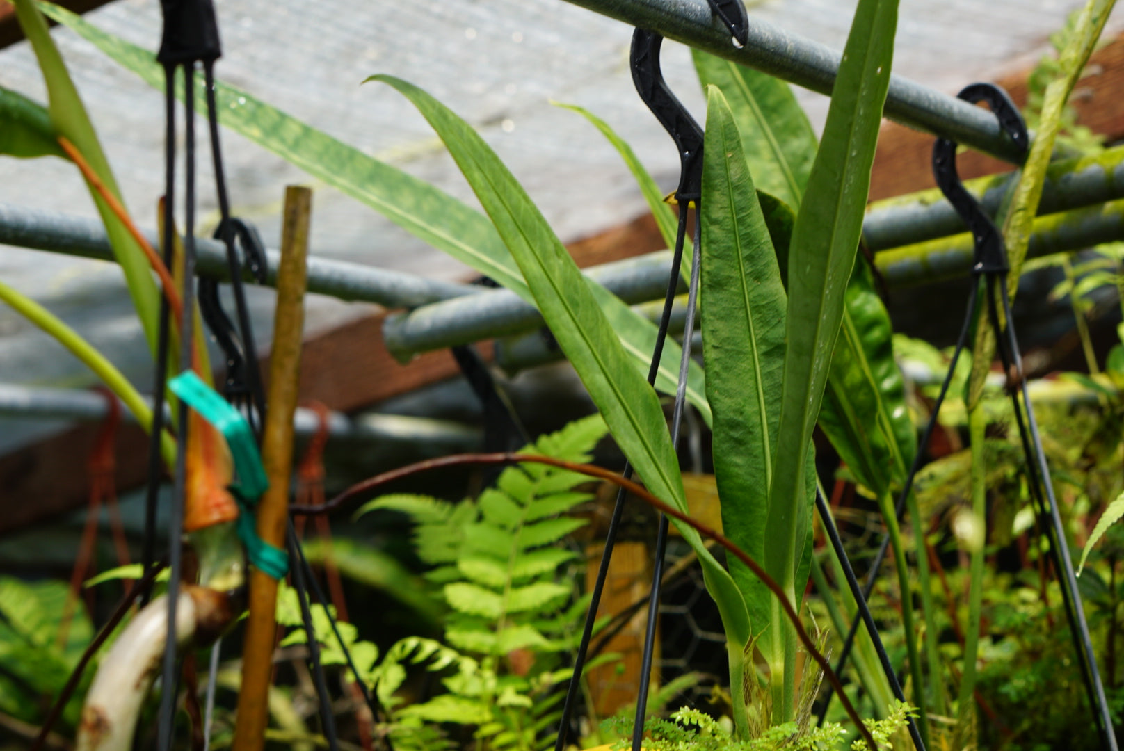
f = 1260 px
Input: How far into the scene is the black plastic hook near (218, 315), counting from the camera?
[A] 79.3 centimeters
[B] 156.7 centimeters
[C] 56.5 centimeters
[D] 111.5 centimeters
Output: C
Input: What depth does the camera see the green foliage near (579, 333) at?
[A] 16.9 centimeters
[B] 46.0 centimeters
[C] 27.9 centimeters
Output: B
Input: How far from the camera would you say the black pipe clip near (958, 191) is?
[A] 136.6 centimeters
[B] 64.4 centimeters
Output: B
